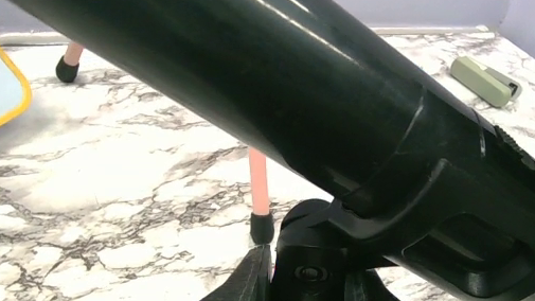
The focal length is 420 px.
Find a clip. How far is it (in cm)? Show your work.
Location: (488, 83)
Opposite edges: (454, 60), (512, 99)
Span in pixels = √((512 − 454)² + (99 − 60)²) = 70 px
True span ≈ 10.6 cm
Distance from the camera = focal length × true span ÷ span in pixels = 420 × 10.6 ÷ 70 = 63.6 cm
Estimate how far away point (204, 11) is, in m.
0.072
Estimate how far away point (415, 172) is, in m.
0.091
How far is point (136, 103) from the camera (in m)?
0.445
